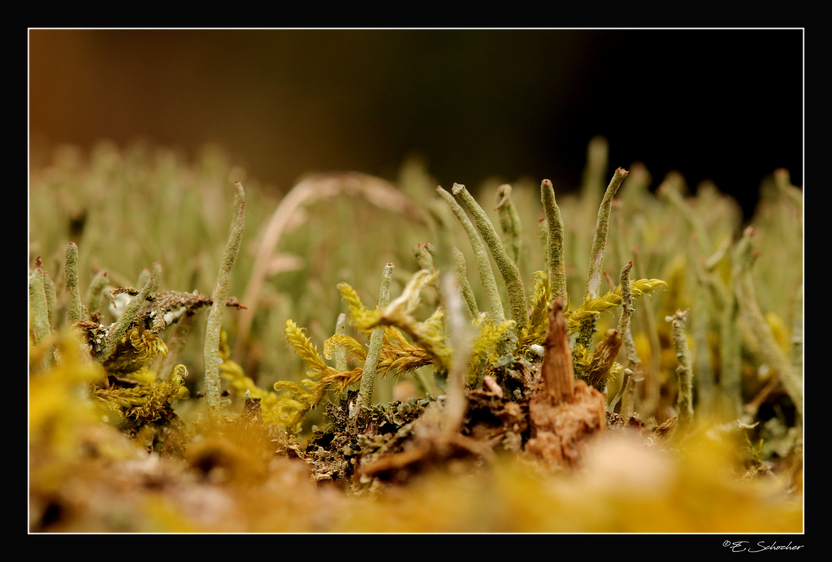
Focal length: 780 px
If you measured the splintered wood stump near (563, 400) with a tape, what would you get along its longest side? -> 0.6 in
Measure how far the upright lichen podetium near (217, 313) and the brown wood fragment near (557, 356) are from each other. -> 1.4 in
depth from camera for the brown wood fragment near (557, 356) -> 2.7 in
